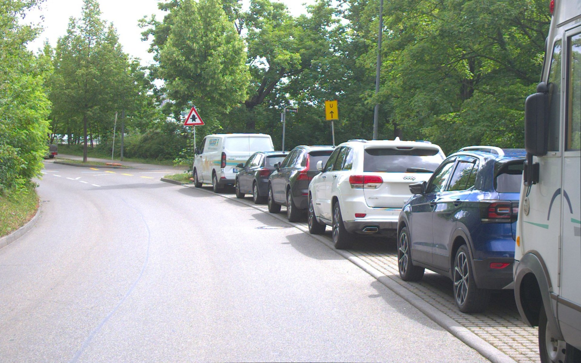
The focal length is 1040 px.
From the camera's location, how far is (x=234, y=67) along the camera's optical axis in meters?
41.5

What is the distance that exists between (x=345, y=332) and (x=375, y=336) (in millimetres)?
343

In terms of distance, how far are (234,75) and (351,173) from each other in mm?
25573

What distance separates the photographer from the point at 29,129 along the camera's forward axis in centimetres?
2574

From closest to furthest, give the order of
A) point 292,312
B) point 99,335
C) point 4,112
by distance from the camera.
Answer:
point 99,335
point 292,312
point 4,112

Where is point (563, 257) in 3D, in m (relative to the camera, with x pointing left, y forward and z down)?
(-1.58, 5.94, 0.45)

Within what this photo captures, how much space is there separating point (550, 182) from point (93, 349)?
417 cm

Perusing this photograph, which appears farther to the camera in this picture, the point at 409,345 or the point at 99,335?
the point at 99,335

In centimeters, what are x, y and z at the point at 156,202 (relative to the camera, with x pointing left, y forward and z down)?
(403, 3170, 75)

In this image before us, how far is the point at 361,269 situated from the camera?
14189mm

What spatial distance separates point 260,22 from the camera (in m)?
59.6

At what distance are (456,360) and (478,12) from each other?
18.5 meters

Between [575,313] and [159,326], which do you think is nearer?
[575,313]

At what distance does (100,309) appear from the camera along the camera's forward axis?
10.9 meters

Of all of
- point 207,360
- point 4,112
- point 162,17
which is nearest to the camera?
point 207,360

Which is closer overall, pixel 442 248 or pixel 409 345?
pixel 409 345

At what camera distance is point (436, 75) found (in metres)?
27.2

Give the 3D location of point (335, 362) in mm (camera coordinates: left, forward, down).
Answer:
(-359, 7891, 1397)

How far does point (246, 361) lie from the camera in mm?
8025

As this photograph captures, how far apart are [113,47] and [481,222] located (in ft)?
165

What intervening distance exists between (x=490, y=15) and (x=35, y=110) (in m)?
10.8

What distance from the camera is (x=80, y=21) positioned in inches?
2336

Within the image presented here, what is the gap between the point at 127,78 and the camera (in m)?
58.3
